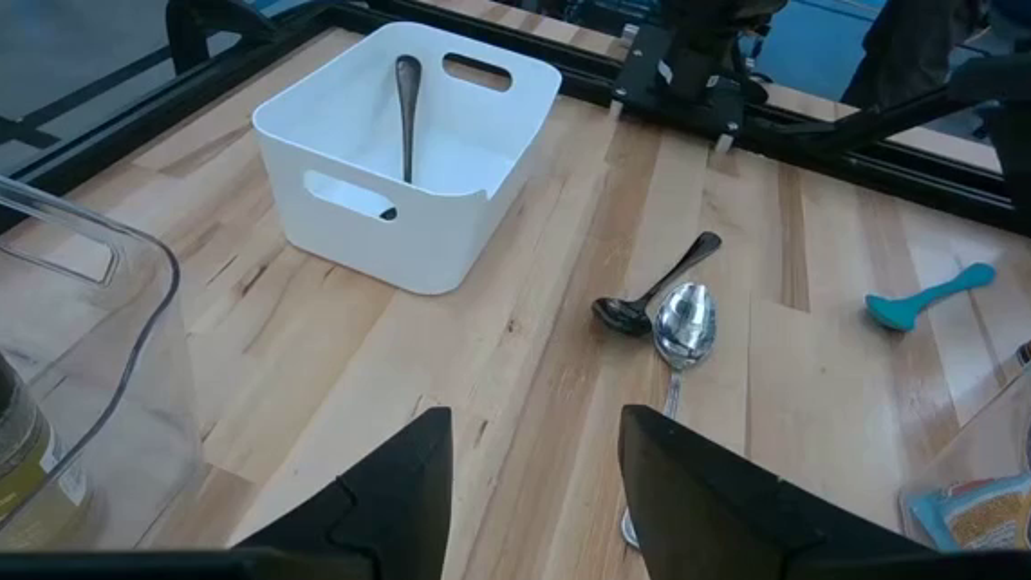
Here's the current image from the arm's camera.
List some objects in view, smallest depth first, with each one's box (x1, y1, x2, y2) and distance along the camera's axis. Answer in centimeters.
- silver metal spoon: [621, 282, 717, 547]; 36.0 cm
- black spoon: [592, 231, 722, 336]; 36.1 cm
- white plastic basket: [253, 22, 560, 295]; 39.9 cm
- teal spoon: [865, 264, 997, 332]; 40.6 cm
- silver metal spoon: [379, 54, 423, 220]; 44.7 cm

